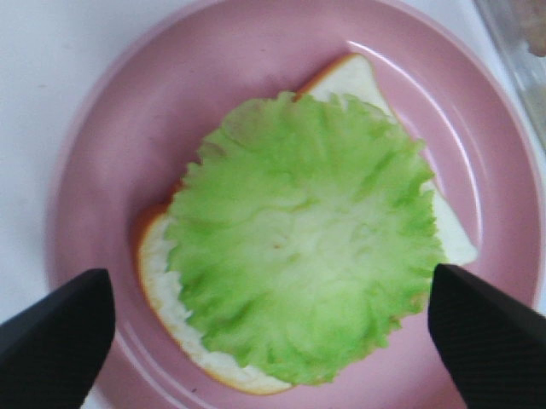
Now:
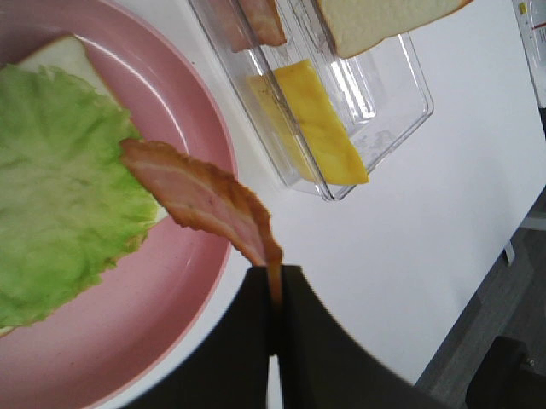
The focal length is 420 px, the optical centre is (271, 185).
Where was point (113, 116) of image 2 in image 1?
[404, 149]
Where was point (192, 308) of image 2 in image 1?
hidden
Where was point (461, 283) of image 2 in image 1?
out of view
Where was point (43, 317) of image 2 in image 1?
[330, 377]
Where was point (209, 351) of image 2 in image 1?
on the gripper
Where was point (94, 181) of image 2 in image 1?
[381, 225]
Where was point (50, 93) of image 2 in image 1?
[342, 125]
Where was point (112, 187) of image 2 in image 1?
[399, 232]
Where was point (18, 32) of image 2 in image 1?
[303, 58]
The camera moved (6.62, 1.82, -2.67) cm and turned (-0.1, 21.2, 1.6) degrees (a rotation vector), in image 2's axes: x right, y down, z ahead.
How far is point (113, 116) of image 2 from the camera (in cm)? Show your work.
In image 1: (404, 149)
Lens distortion: small
With the camera's turn undone = (404, 149) rotated by (0.1, -21.2, -1.6) degrees = (243, 148)
Shift in x = 243 - 113 = 130 px
Pixels from centre = 243 - 271 = -28 px
Depth = (focal length × move right - pixels from centre × move ahead) / shift = (420 × 6.62 - (-28) × (-2.67)) / 130 = (2780.4 - 74.76) / 130 = 2705.64 / 130 = 20.8 cm
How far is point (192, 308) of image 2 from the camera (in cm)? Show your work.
In image 1: hidden, so can't triangulate
Depth ≈ 23.7 cm
